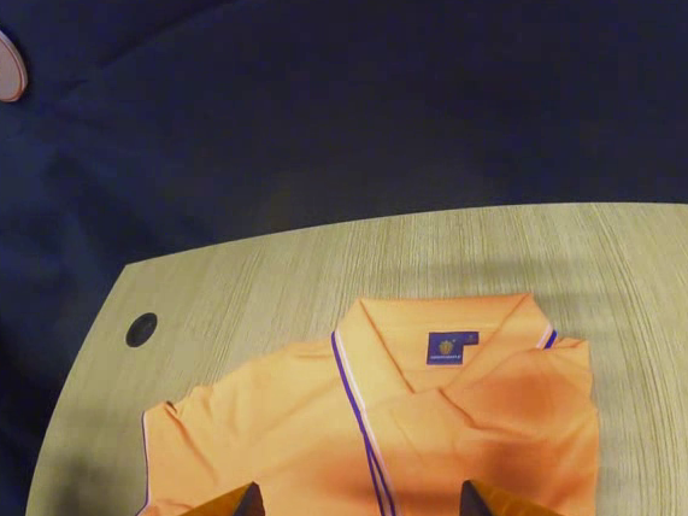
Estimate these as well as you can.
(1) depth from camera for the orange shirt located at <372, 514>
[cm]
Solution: About 19.9 cm from the camera.
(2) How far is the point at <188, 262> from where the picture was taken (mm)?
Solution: 518 mm or so.
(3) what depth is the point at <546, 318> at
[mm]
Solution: I'd estimate 267 mm.
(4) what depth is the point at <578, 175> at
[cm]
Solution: It's 33.0 cm away.
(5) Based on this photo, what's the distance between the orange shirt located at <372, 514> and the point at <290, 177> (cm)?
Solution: Roughly 35.6 cm.
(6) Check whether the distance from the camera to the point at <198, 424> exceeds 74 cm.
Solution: no
